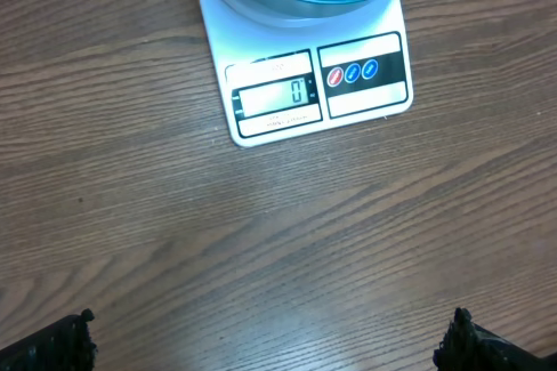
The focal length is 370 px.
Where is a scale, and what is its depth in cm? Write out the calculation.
Location: (314, 75)
Endpoints: (217, 75), (405, 33)
Size in pixels = √((405 − 217)² + (75 − 33)²) = 193 px
Physical size ≈ 15.2 cm
Distance from the camera = focal length × physical size / size in pixels = 370 × 15.2 / 193 = 29.1 cm
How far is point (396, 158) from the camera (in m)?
0.322
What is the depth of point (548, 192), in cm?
33.8
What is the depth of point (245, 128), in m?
0.292
